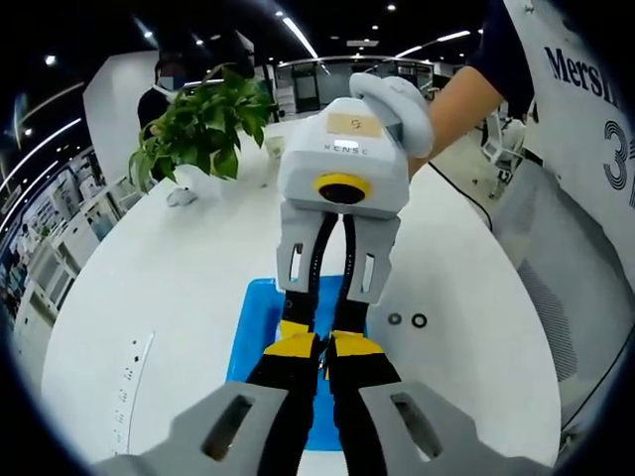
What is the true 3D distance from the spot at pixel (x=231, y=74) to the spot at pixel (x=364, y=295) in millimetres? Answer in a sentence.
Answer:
The direct distance between the spot at pixel (x=231, y=74) and the spot at pixel (x=364, y=295) works out to 549 mm.
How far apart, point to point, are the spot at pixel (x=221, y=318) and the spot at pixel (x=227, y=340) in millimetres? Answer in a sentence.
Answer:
distance from the spot at pixel (x=221, y=318) to the spot at pixel (x=227, y=340) is roughly 35 mm
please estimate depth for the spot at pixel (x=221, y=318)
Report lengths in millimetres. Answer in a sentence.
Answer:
From the viewpoint of this photo, the spot at pixel (x=221, y=318) is 240 mm away.
